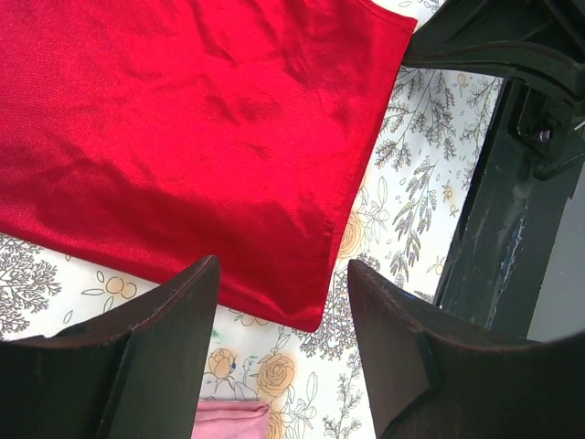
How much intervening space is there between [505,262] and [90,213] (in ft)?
1.12

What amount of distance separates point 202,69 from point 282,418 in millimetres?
231

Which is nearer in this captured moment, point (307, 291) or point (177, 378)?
point (177, 378)

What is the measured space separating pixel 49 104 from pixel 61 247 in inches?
2.89

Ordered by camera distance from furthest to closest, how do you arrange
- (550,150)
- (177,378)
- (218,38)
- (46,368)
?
(550,150) > (218,38) > (177,378) > (46,368)

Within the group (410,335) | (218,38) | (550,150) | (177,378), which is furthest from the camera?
(550,150)

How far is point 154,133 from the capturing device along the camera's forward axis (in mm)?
201

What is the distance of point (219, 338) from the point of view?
8.81 inches

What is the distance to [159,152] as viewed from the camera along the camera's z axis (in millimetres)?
202

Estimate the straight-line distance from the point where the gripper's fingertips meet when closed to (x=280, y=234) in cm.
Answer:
8.1

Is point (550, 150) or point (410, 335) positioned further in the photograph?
point (550, 150)

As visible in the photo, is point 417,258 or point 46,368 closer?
point 46,368

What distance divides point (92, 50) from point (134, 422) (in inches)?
7.44

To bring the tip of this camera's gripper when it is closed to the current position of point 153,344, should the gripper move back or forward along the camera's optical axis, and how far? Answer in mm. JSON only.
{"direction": "back", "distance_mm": 72}

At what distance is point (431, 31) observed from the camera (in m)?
0.24

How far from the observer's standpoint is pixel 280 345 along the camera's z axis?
24.0 cm

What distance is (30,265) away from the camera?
18.2 centimetres

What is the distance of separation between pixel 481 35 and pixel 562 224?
0.825 feet

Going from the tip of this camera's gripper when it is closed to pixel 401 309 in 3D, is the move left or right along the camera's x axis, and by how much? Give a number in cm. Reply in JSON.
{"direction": "right", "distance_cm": 3.0}

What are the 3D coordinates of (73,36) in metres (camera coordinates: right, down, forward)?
(-0.110, -0.097, 0.183)

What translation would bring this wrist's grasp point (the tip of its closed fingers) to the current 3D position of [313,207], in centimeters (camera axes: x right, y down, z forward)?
(2.0, -2.8, 9.0)

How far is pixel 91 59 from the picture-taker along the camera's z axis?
187 mm

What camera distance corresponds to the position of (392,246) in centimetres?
27.5

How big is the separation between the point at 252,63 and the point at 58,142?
0.391 ft

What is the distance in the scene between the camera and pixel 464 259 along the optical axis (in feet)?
1.01

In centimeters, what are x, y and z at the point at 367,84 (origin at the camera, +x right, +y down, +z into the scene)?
(5.9, -9.8, 25.4)

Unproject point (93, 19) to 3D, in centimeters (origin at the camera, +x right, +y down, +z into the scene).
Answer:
(-10.1, -10.7, 18.7)
